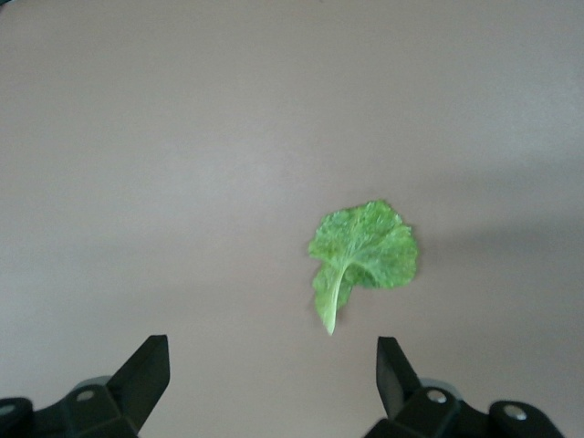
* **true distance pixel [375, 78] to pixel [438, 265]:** 24 centimetres
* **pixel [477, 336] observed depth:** 44 centimetres
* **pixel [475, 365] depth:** 45 centimetres
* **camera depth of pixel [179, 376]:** 53 centimetres
